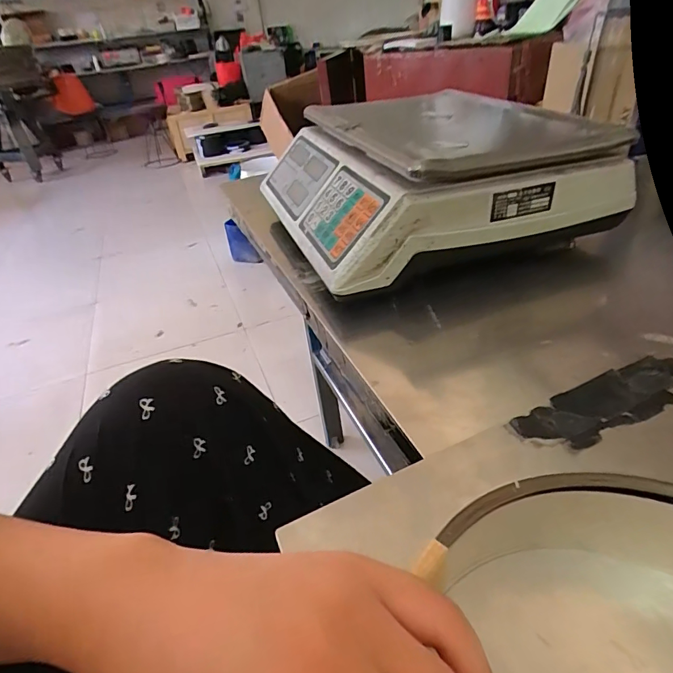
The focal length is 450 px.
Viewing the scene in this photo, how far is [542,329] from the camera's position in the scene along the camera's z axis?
0.49m

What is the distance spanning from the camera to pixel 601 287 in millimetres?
493

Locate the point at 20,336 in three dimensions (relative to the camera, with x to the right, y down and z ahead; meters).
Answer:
(-1.326, 0.001, 1.867)

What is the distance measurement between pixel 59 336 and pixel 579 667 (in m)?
2.07

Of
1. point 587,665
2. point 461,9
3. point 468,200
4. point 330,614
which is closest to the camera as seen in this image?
point 330,614

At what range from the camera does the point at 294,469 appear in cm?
39.8

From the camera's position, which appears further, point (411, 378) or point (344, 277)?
point (411, 378)

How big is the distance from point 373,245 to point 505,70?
839mm

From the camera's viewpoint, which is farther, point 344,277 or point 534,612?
point 344,277

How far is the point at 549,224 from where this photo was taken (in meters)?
0.42

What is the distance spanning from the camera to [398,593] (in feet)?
0.51

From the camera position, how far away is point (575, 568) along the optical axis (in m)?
0.21

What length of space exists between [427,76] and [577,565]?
1197mm

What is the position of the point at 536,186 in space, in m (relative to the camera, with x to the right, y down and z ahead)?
(0.179, -0.135, 0.399)

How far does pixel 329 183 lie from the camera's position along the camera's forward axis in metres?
0.47

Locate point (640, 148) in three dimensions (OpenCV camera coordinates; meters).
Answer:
(0.463, -0.286, 0.678)

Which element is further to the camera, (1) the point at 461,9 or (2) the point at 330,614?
(1) the point at 461,9

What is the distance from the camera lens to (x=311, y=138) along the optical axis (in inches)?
22.49

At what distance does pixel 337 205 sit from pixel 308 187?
9.2 centimetres

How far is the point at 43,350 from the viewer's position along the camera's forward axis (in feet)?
5.77

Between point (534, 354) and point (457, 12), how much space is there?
1.28 metres

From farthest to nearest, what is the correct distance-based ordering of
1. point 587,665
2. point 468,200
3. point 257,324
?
point 257,324
point 468,200
point 587,665

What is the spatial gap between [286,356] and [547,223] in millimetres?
1456
